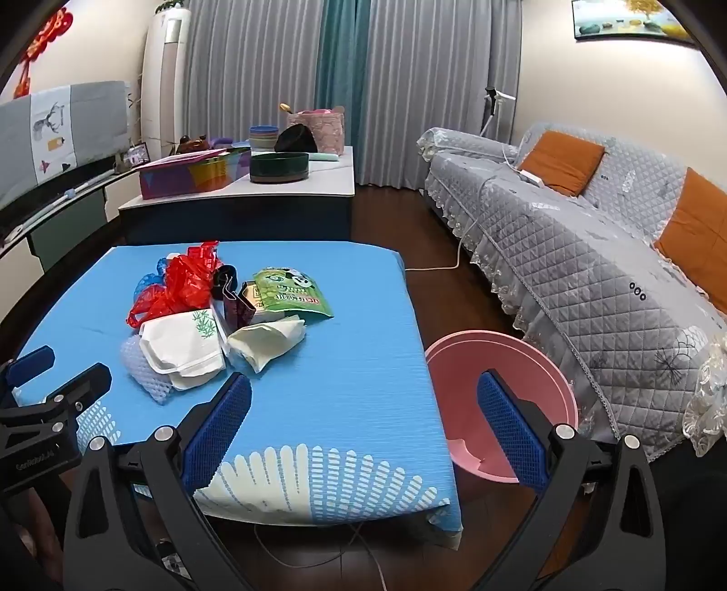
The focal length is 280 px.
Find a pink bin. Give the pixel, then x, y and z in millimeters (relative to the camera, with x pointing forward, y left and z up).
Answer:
[458,394], at (456, -170, -171)

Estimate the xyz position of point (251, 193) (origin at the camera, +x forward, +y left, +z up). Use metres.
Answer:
(0.493, 0.222, 0.206)

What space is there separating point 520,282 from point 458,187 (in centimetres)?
68.3

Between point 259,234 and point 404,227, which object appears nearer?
point 259,234

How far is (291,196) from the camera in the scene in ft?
1.64

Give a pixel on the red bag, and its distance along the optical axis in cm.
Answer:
(182, 284), 29.8 cm

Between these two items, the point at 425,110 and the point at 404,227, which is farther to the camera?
the point at 425,110

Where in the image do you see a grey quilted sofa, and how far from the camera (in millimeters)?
(591, 255), 464 millimeters

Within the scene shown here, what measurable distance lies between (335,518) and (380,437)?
87 millimetres

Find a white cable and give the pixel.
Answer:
(436, 268)

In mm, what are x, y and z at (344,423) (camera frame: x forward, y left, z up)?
(243, 17, -117)

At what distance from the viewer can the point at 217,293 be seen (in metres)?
0.37

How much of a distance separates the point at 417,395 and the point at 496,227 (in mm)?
817

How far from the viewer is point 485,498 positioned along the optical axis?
1.367 feet

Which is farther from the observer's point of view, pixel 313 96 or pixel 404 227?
pixel 313 96

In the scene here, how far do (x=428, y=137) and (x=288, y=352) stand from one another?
184.7 cm

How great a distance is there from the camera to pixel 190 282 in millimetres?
298

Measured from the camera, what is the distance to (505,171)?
50.65 inches

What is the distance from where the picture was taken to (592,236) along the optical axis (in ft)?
1.65

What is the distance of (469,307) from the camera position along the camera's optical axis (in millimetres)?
962

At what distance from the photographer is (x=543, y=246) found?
635 mm
